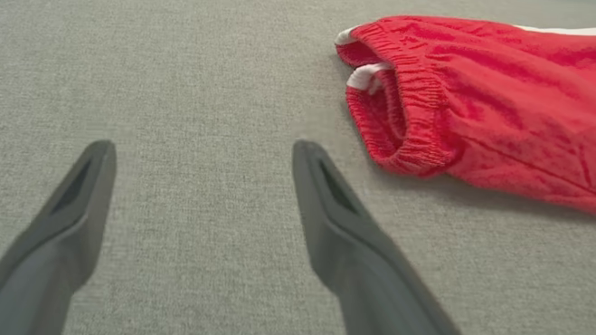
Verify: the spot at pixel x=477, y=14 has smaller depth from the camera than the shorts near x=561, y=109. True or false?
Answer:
false
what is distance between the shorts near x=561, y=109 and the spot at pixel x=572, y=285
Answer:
About 8.2 cm.
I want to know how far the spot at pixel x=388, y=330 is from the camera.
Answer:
The spot at pixel x=388, y=330 sits about 7.0 cm away.
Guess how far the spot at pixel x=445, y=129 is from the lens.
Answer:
23.1 cm, roughly.
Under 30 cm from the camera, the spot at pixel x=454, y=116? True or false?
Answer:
true
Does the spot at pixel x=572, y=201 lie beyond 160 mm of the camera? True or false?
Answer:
true
